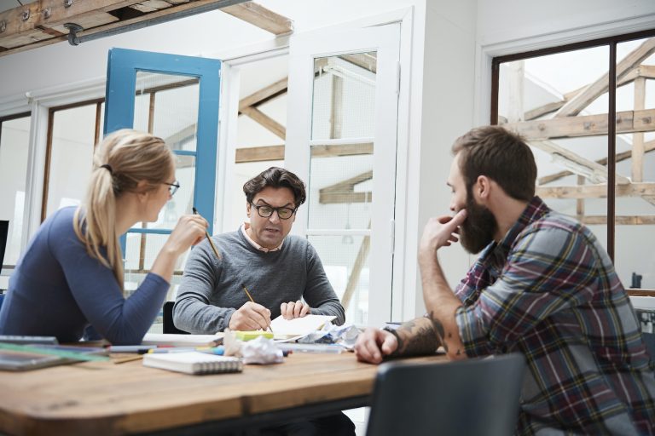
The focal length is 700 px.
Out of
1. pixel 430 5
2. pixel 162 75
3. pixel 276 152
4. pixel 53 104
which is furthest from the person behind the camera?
pixel 276 152

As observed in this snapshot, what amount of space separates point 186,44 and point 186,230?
346cm

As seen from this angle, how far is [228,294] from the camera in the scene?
2648mm

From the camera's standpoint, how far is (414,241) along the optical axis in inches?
150

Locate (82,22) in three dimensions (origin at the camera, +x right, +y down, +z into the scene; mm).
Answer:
(-1323, -1056, 3789)

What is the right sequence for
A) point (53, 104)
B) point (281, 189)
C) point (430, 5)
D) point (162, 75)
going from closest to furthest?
1. point (281, 189)
2. point (430, 5)
3. point (162, 75)
4. point (53, 104)

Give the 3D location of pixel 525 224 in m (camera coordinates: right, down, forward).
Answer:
(0.49, 0.02, 1.73)

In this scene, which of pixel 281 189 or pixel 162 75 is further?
pixel 162 75

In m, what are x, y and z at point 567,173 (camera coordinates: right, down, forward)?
(2.32, -0.43, 6.78)

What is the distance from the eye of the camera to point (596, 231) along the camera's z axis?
622 cm

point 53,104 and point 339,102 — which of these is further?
point 53,104

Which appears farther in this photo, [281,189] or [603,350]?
[281,189]

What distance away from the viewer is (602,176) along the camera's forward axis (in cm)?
654

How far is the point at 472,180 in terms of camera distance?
1806 millimetres

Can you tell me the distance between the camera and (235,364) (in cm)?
136

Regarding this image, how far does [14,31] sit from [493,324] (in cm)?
352

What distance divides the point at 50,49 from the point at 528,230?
551 centimetres

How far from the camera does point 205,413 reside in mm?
1021

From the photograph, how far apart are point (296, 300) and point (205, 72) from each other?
245cm

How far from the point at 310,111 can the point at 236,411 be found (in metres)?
3.35

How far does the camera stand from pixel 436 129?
13.0 ft

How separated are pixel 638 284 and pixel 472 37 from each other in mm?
1901

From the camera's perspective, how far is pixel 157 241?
4605 millimetres
